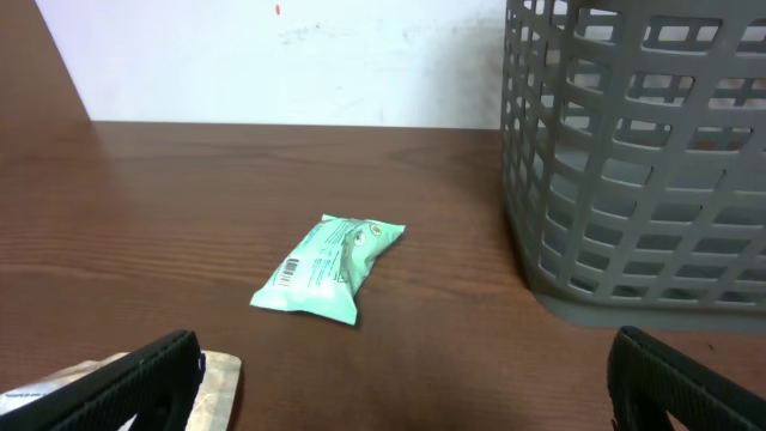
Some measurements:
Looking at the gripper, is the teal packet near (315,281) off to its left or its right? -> left
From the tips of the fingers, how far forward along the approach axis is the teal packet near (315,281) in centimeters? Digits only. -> 17.1
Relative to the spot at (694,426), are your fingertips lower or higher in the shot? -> higher
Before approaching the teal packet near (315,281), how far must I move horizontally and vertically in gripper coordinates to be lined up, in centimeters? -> 5.2 to the left, then 10.1 down
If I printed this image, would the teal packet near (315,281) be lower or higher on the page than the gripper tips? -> higher
